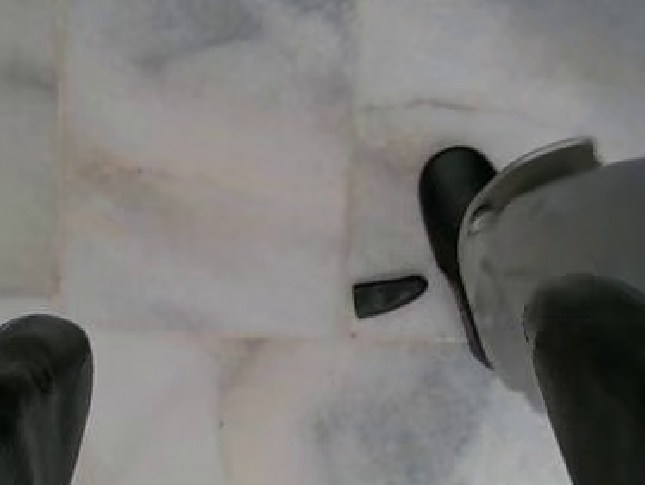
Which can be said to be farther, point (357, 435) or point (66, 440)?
point (357, 435)

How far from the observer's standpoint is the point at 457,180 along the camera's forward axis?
0.586m

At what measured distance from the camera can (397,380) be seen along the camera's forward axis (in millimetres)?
622

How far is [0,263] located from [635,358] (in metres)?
0.669

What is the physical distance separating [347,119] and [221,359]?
242mm

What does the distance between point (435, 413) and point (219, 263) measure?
235 mm

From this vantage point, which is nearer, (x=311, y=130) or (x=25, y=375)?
(x=25, y=375)

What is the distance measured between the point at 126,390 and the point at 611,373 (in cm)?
62.6

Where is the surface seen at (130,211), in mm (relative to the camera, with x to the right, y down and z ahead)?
(-176, -28, 637)

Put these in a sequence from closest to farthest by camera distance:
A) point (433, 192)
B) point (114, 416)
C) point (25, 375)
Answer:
point (25, 375) < point (433, 192) < point (114, 416)

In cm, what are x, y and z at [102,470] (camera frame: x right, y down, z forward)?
(-21.8, 22.6, 66.4)

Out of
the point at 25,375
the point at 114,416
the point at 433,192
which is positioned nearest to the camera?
the point at 25,375

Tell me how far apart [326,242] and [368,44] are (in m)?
0.169

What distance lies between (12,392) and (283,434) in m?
0.589

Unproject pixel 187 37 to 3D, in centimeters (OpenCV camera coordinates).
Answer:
(-11.8, -17.7, 61.7)

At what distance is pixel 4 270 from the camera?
65.3cm

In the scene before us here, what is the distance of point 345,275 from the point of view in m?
0.621

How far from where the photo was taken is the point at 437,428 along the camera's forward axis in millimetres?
622

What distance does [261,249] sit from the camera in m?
0.626

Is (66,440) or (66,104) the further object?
(66,104)

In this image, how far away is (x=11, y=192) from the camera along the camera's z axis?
0.646 m

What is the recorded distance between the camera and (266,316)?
630 millimetres

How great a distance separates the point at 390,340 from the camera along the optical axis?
0.618 meters
